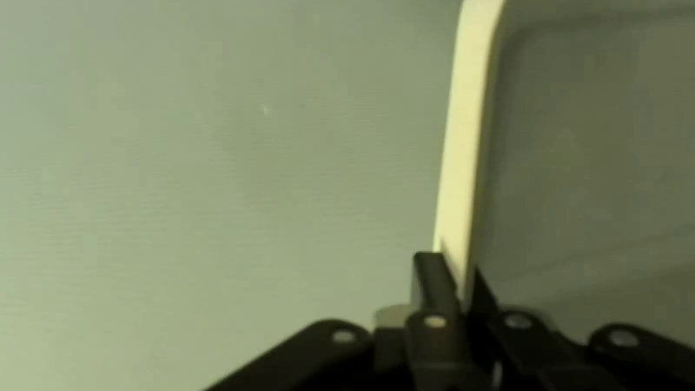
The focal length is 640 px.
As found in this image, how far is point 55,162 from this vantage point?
624 mm

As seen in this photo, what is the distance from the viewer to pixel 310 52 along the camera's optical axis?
68.9cm

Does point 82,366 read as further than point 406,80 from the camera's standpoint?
No

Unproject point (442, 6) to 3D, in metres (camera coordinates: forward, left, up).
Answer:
(0.710, -0.103, 0.205)

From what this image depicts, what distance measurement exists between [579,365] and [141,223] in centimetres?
56.4

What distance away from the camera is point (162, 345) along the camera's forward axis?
0.587m

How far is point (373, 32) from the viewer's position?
69.9 cm

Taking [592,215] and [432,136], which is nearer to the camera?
[592,215]

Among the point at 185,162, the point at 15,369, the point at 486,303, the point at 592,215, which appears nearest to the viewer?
the point at 486,303

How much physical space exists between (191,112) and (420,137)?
237 millimetres

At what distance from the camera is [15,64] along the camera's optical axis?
65.4cm

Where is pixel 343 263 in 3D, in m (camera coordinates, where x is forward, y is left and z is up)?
(0.623, 0.004, -0.067)

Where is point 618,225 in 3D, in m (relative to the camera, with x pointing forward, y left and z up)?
(0.202, -0.085, -0.010)

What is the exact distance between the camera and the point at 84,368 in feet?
1.870

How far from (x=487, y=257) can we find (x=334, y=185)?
45.6cm

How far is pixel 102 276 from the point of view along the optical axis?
0.596m

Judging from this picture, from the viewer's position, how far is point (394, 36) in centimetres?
69.7

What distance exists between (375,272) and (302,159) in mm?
137

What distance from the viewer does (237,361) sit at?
589mm

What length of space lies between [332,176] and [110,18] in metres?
0.296

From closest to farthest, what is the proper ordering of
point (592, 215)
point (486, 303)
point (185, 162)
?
point (486, 303)
point (592, 215)
point (185, 162)

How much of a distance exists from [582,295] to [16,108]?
0.605 meters
